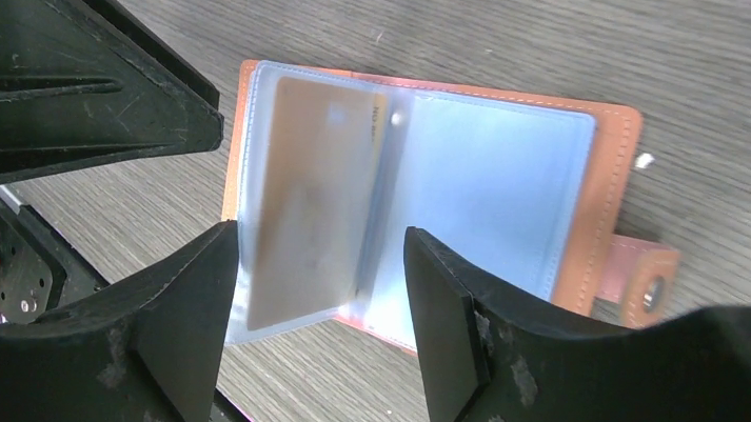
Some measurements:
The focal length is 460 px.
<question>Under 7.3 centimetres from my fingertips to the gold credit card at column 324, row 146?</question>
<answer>yes</answer>
